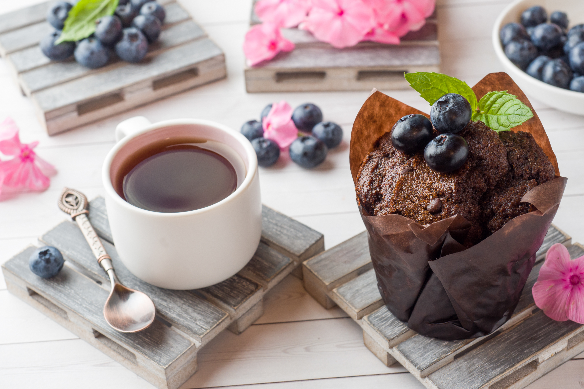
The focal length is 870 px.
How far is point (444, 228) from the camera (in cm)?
30.7
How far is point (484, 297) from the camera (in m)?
0.332
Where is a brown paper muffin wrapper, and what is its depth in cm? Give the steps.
Location: (435, 247)
Edge pixels: (421, 112), (466, 338)
Span in pixels = √((466 - 421)² + (338 - 112)²) = 230 px
Actual span ≈ 8.7 cm
Distance = focal length · actual span / span in pixels = 870 · 8.7 / 230 = 32.9 cm
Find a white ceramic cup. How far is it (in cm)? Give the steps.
Location: (188, 231)
Edge pixels: (142, 116), (214, 283)
Span in pixels = √((214 - 142)² + (283 - 116)²) = 182 px
Actual span ≈ 7.3 cm
Distance = focal length · actual span / span in pixels = 870 · 7.3 / 182 = 34.9 cm
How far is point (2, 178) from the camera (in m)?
0.449
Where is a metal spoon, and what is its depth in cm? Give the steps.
Location: (120, 296)
Edge pixels: (65, 188), (140, 330)
Span in pixels = √((140 - 65)² + (330 - 188)²) = 161 px
Actual span ≈ 6.7 cm
Distance = focal length · actual span / span in pixels = 870 · 6.7 / 161 = 36.2 cm
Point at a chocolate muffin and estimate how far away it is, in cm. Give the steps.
Location: (457, 188)
Edge pixels: (357, 189), (553, 172)
Span in pixels = √((553 - 357)² + (189 - 172)²) = 197 px
Actual span ≈ 7.3 cm
Distance = focal length · actual span / span in pixels = 870 · 7.3 / 197 = 32.2 cm
